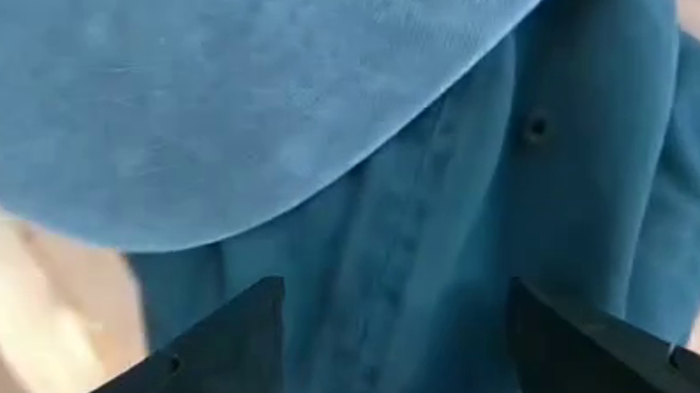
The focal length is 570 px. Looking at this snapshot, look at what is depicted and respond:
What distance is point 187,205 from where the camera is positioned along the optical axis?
0.124 meters

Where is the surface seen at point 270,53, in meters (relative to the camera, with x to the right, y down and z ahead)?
(-0.016, -0.029, 0.115)

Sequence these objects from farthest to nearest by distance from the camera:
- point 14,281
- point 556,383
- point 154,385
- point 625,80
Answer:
point 14,281 > point 625,80 > point 556,383 > point 154,385

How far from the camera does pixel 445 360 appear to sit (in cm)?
11.7

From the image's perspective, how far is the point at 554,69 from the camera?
0.111 meters

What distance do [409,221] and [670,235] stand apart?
0.192ft

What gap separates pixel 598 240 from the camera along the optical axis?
0.108 metres

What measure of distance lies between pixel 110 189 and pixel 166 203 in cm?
1.3

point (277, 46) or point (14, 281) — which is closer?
point (277, 46)

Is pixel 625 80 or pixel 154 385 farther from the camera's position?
pixel 625 80

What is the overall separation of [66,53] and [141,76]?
0.055 ft

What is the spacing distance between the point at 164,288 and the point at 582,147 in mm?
109

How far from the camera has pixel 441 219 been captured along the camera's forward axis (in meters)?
0.115

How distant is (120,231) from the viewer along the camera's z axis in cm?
12.9

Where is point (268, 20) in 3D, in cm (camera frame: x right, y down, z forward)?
(-1.6, -3.5, 11.4)

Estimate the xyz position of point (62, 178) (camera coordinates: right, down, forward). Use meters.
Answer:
(-0.064, -0.004, 0.127)

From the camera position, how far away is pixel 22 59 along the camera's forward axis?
0.120 m

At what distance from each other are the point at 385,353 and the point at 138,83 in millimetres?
76

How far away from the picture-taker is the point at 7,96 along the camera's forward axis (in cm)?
12.3

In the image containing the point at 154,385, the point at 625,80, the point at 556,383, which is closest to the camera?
the point at 154,385

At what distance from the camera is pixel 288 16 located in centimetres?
11.3

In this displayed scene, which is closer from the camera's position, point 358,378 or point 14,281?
point 358,378

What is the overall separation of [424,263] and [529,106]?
0.124 ft
